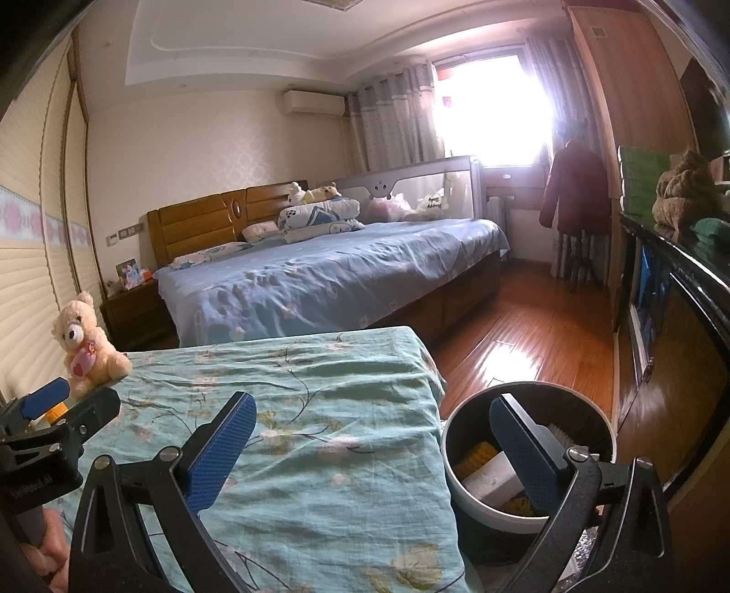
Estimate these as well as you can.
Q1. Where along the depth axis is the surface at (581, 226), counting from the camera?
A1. Around 5.0 feet.

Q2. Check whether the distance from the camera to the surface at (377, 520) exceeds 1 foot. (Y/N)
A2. N

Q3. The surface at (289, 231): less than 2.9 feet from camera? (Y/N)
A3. N

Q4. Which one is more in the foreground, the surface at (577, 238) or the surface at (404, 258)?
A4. It's the surface at (404, 258).

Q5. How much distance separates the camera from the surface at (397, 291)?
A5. It's 3.1 feet away.

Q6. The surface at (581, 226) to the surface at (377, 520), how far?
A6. Looks like 7.1 feet.

